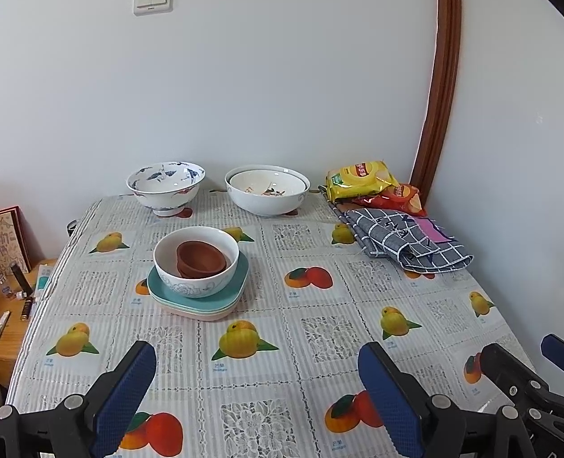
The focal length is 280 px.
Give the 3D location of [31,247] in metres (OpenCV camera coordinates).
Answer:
(-0.807, 0.022, 0.624)

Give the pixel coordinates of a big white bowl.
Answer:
(267,189)

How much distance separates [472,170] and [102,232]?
3.146 ft

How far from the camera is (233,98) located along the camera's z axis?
2.062ft

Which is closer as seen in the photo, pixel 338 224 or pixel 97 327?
pixel 97 327

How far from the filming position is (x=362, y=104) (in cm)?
70.7

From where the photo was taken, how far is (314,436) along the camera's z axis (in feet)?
0.788

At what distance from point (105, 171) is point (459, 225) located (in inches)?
39.72

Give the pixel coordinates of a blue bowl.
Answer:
[165, 186]

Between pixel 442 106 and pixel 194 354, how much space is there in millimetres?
914

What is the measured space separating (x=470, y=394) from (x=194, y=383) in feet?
1.311

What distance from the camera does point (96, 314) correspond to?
33.1cm

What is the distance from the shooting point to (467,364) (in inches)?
13.16

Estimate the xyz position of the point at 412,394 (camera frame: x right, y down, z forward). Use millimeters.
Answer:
(45, 53, 73)

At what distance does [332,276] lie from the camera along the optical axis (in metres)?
0.476

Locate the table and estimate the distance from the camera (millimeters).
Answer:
(262, 429), 241 millimeters

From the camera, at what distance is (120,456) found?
0.176m

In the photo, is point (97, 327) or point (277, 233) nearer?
point (97, 327)

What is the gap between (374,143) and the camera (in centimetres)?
77.8

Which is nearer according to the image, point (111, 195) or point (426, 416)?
point (426, 416)
